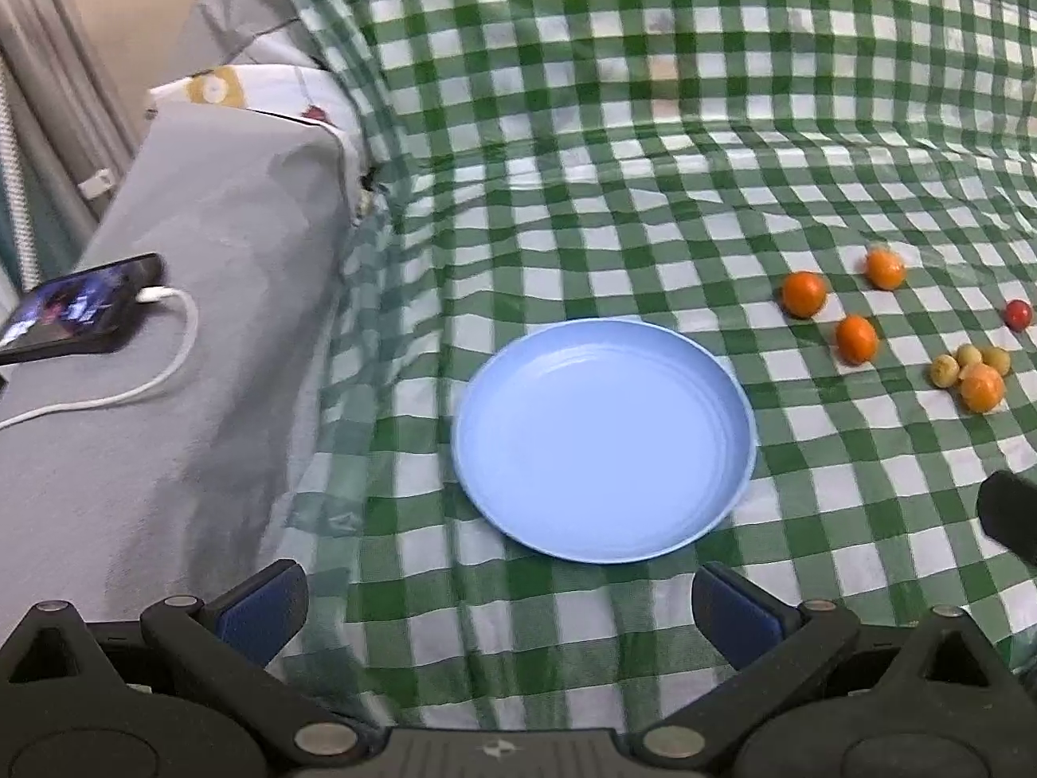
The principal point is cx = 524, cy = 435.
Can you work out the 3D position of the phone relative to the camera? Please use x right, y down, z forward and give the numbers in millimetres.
(-271, -74, 306)
